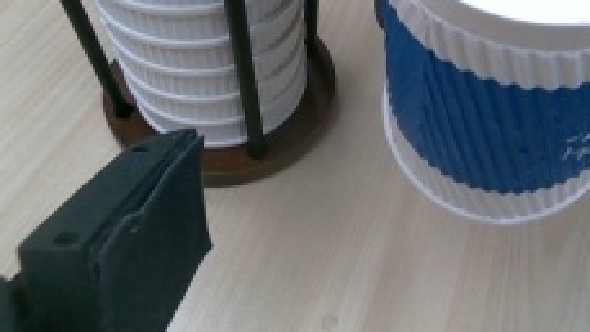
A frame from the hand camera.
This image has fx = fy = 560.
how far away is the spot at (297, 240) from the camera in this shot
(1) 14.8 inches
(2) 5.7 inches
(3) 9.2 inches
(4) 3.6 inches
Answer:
3
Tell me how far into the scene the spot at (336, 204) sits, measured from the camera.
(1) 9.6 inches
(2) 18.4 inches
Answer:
1
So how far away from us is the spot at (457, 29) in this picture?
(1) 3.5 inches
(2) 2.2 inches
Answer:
1
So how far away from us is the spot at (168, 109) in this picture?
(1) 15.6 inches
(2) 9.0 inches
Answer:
2
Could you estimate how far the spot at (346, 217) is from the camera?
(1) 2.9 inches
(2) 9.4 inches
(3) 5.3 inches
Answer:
2
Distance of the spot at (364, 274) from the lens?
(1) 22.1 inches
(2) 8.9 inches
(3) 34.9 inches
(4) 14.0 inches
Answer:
2
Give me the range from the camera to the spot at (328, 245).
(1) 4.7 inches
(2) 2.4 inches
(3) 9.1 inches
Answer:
3
